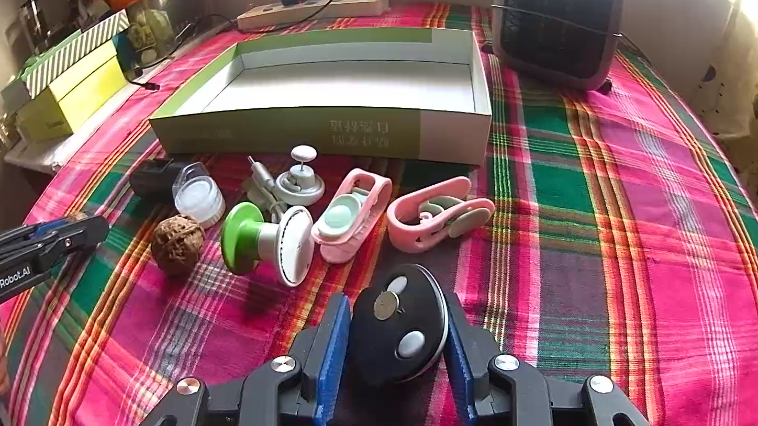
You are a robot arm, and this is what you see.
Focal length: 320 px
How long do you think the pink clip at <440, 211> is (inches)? 1.7 in
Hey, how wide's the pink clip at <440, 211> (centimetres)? 2.4 cm
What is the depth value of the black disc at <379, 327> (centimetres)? 10.3 cm
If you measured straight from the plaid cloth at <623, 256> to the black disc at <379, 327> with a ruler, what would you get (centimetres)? 13.2 cm
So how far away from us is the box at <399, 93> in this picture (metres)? 0.238 m
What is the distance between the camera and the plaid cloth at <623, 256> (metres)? 0.137 m
